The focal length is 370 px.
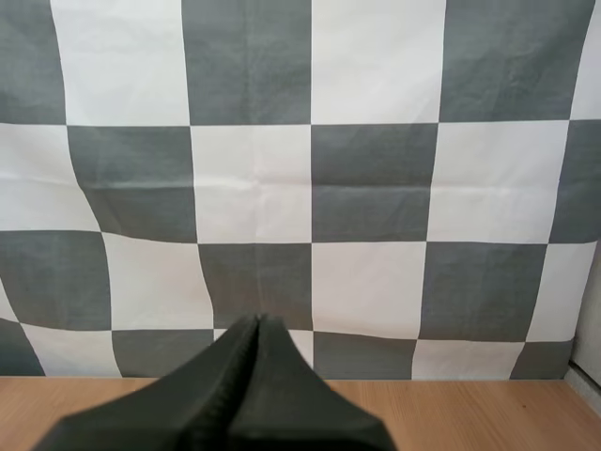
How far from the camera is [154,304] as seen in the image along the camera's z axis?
0.555 meters

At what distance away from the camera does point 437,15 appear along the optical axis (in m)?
0.423

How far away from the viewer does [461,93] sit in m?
0.444

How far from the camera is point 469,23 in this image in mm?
423

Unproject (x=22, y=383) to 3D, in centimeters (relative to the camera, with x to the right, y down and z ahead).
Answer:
(-43.7, 24.1, 56.1)

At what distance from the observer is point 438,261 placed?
0.505 m

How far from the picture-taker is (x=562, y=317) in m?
0.526

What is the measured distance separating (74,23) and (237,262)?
35.6cm

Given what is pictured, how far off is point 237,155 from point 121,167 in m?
0.157

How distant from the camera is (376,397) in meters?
0.543

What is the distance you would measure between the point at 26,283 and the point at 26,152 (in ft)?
0.660

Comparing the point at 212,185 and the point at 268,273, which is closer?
the point at 212,185

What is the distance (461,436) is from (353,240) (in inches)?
11.70

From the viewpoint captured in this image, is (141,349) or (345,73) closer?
(345,73)

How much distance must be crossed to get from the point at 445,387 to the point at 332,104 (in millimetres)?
456

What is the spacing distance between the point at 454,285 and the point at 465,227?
84 millimetres

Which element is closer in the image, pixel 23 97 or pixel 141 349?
pixel 23 97

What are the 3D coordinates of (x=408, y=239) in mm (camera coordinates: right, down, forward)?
(144, 14, 498)

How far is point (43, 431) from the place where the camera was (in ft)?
1.576

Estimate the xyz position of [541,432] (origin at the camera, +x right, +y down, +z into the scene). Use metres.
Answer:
(0.321, 0.274, 0.485)

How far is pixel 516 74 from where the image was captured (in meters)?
0.435
